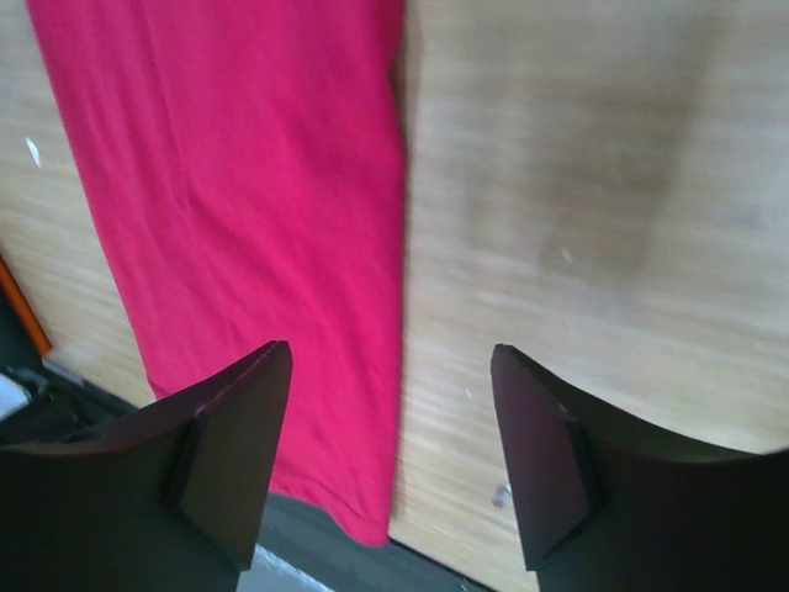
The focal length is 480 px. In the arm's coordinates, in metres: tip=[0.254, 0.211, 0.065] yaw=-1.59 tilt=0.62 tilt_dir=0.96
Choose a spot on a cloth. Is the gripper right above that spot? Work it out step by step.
Cloth: at (234, 128)
Spot straight below the gripper: (458, 282)
Offset right in the image: about -0.103 m
Offset up in the image: about 0.048 m
Image right, in the arm's axes = (cos(yaw), sin(yaw)) = (cos(-1.59), sin(-1.59)) = (-0.019, -1.000)
Image up, in the arm's axes = (-sin(yaw), cos(yaw)) = (1.000, -0.019)
Move = offset right * image right + offset up * image up = -0.103 * (-0.019, -1.000) + 0.048 * (1.000, -0.019) = (0.050, 0.102) m
Target = tip + move = (0.254, 0.211) + (0.050, 0.102) = (0.304, 0.313) m
Length of the move = sqrt(0.050^2 + 0.102^2) = 0.114 m
Lined up (within 0.02 m)? 0.114 >= 0.02, so no
